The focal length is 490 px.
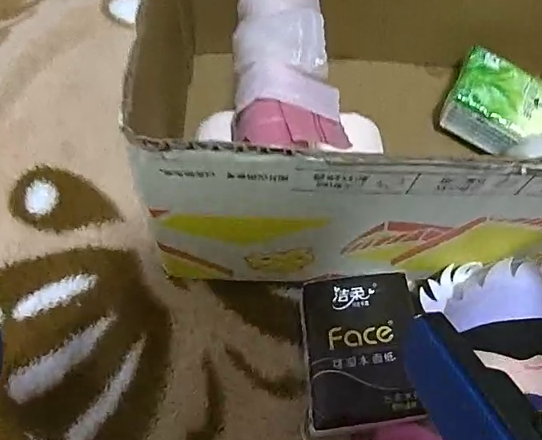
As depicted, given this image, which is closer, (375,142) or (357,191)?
(357,191)

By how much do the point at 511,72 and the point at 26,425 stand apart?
306mm

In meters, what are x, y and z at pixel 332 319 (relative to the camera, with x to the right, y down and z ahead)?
(0.026, 0.041, 0.200)

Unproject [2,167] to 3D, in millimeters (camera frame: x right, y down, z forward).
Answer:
(-143, -27, 237)

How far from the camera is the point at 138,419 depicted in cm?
19.4

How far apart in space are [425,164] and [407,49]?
175 mm

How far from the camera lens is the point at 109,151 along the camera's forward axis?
24.5 cm

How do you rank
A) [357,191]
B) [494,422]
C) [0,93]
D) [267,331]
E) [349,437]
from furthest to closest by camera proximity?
[0,93] → [267,331] → [349,437] → [357,191] → [494,422]

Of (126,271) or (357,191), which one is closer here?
(357,191)

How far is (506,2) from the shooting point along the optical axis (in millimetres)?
242

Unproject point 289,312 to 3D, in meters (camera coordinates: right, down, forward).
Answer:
(0.009, 0.042, 0.223)

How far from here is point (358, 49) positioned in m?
0.279

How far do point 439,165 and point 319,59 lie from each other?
0.167 ft

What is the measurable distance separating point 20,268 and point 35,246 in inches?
0.53

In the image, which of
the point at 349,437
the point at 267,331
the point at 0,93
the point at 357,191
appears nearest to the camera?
the point at 357,191

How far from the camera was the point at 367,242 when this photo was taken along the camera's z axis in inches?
7.24

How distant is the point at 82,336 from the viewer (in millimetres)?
204

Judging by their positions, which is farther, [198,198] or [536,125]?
[536,125]

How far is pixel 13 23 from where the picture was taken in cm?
31.3

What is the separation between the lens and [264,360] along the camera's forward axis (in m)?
0.212

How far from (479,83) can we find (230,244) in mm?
163

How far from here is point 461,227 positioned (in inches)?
6.85

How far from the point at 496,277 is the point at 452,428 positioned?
0.121m
